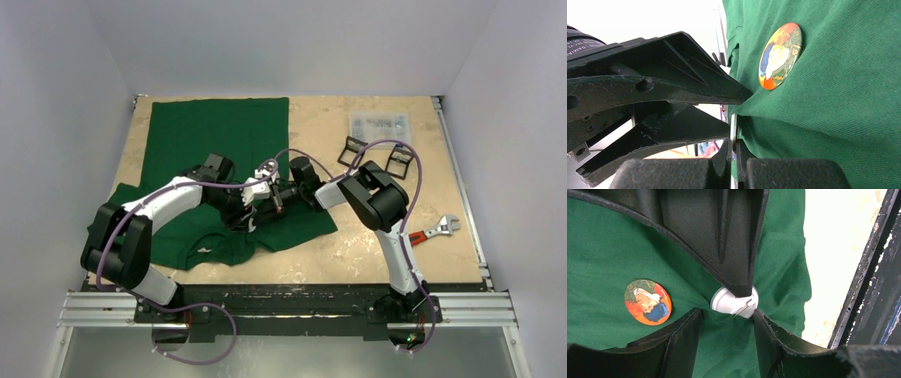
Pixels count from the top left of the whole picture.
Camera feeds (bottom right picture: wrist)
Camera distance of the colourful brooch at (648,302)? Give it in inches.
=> Looks like 6.0in.
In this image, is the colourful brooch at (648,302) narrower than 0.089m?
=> yes
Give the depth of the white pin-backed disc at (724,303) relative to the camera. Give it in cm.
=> It's roughly 13.9cm from the lens.
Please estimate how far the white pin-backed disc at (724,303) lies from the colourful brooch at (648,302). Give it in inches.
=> It's about 2.8in.
